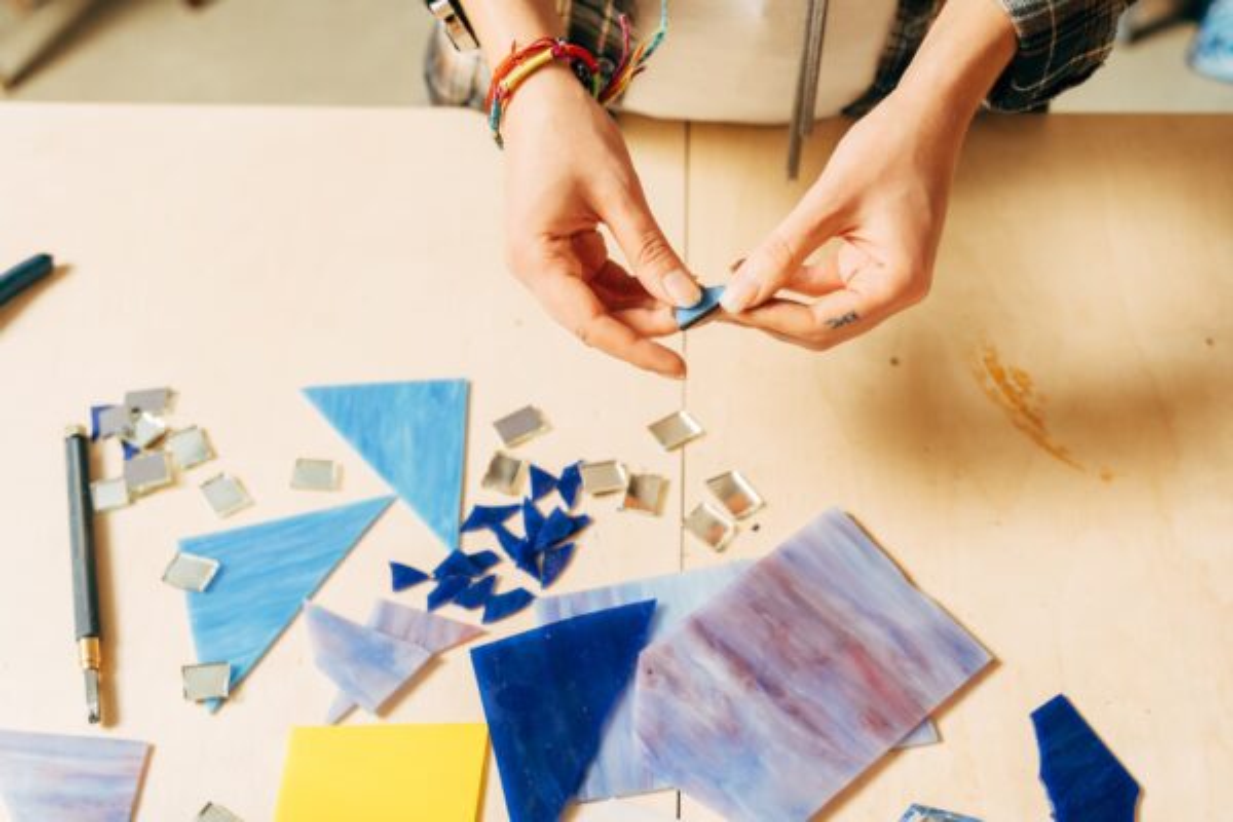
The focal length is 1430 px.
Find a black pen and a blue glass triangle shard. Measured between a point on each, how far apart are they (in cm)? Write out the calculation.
Black pen: pixel (83, 566), depth: about 78.5 cm
Blue glass triangle shard: pixel (268, 578), depth: about 79.5 cm
Offset in the image plane: about 10.0 cm
Depth offset = 79.5 - 78.5 = 1.0 cm
Distance = sqrt(offset in the image plane^2 + depth offset^2) = sqrt(10.0^2 + 1.0^2) = 10.0 cm
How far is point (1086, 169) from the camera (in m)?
0.943
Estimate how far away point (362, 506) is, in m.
0.816
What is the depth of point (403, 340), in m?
0.881
